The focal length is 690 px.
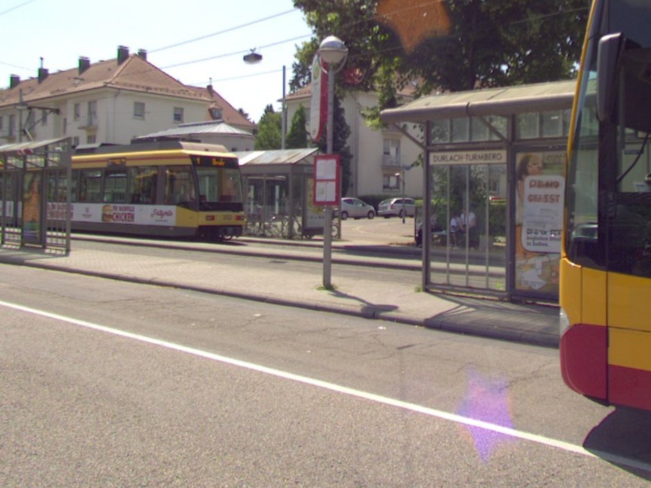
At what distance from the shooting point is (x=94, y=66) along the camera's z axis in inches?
2726

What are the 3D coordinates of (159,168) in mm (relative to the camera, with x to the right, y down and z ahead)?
(-5402, -2427, 22857)

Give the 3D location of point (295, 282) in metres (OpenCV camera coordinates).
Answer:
(-0.45, 0.56, 10.80)

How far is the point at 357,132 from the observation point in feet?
186

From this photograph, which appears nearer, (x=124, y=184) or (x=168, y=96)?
(x=124, y=184)

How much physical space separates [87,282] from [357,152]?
4642cm

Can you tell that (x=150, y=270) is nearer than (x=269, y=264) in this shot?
Yes

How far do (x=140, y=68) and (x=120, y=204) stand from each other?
4336cm

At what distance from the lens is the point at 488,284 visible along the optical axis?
36.5 ft

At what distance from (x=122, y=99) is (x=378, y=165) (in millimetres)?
22732

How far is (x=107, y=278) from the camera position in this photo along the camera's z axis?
1232 centimetres

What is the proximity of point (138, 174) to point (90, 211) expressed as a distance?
3.04m

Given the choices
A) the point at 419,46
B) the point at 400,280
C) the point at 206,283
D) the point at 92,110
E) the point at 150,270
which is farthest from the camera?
the point at 92,110

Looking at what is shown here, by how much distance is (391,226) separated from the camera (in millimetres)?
35916

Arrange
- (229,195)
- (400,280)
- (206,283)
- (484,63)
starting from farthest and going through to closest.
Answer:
(229,195)
(484,63)
(400,280)
(206,283)

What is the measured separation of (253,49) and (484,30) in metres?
6.89

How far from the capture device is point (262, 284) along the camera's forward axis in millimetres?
10675

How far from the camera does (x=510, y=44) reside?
1994 cm

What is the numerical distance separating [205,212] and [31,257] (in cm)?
714

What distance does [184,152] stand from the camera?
22.2m

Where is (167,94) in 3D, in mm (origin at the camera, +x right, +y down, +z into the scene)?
(-14197, -13185, 62680)

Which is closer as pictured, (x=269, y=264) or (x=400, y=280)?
(x=400, y=280)

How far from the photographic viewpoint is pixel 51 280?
38.8 feet
